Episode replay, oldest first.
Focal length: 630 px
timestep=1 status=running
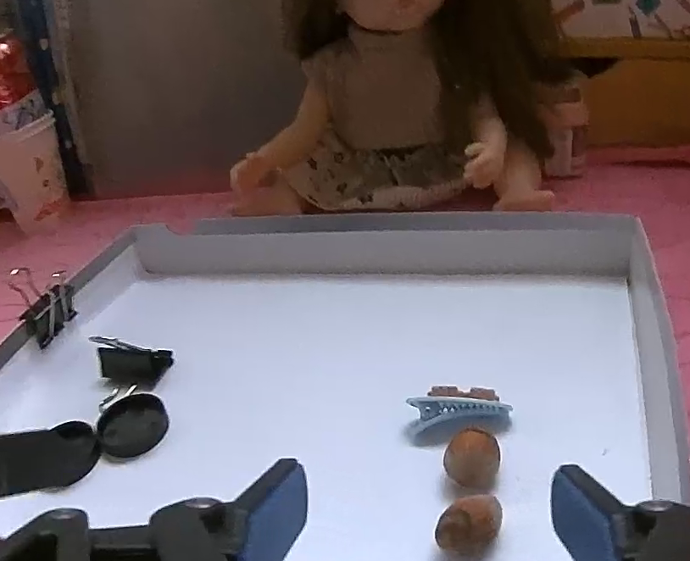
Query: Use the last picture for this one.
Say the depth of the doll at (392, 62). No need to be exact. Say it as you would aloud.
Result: Three hundred ninety-four millimetres
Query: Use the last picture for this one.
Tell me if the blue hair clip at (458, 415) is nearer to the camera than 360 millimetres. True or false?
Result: True
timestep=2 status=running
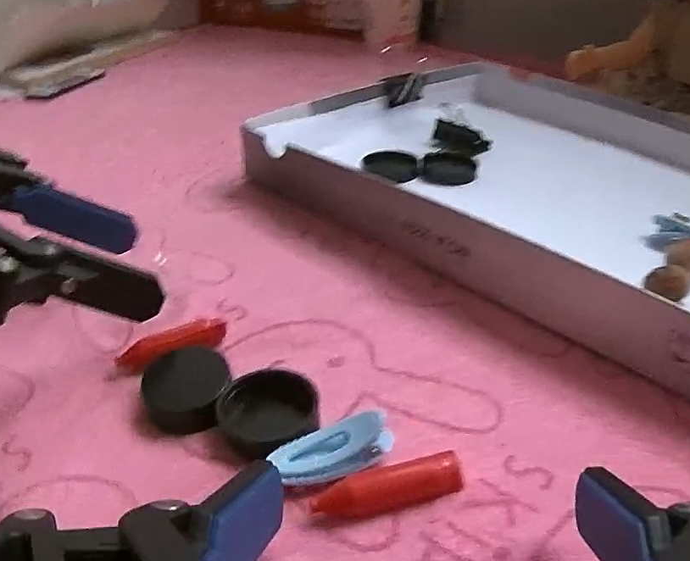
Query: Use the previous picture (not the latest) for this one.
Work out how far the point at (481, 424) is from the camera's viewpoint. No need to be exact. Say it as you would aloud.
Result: Two hundred thirty-five millimetres
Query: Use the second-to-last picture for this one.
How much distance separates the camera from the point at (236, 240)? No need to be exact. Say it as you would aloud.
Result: Three hundred seventy-one millimetres
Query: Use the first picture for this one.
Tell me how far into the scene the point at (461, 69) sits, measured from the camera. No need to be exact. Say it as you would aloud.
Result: Three hundred eighty-six millimetres
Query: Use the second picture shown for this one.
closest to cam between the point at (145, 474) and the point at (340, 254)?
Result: The point at (145, 474)
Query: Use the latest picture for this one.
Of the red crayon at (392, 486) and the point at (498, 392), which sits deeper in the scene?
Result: The point at (498, 392)
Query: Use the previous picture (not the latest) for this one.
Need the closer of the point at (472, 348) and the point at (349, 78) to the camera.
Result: The point at (472, 348)
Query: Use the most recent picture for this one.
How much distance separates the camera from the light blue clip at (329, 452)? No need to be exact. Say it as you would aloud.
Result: One hundred eighty-six millimetres
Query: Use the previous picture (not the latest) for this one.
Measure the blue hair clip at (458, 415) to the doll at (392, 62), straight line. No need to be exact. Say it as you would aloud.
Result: Two hundred fifty-three millimetres
